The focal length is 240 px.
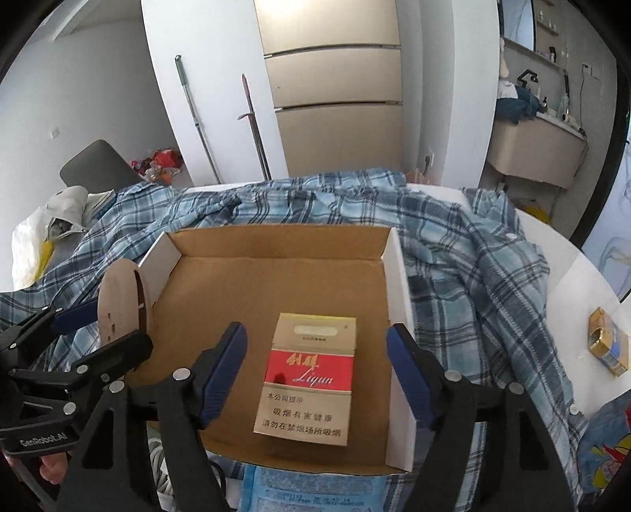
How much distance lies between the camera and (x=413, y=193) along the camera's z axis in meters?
0.280

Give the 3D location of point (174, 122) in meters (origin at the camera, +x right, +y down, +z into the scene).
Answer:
(-1.004, -1.006, 1.301)

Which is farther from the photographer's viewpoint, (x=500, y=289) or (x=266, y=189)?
(x=266, y=189)

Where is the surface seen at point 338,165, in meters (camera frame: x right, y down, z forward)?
(0.109, -0.437, 1.024)

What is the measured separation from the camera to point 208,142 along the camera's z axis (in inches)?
56.82

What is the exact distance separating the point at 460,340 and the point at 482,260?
69 mm

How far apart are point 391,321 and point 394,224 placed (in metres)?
0.112

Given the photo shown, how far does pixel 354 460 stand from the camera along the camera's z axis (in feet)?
0.377

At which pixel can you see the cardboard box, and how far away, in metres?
(394, 276), 0.178 metres

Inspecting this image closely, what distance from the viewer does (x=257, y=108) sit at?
1254 mm

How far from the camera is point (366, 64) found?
2.182ft

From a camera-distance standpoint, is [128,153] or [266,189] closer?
[266,189]

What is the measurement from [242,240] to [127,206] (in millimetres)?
292

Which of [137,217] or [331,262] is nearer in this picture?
[331,262]

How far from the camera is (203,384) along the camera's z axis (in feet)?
0.214

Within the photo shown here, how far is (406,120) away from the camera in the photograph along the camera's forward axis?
123.9 cm

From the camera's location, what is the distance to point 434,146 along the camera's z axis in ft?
3.595

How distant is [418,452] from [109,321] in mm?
228

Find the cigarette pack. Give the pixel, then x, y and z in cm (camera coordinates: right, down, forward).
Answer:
(307, 374), at (-0.4, 6.9, 13.9)
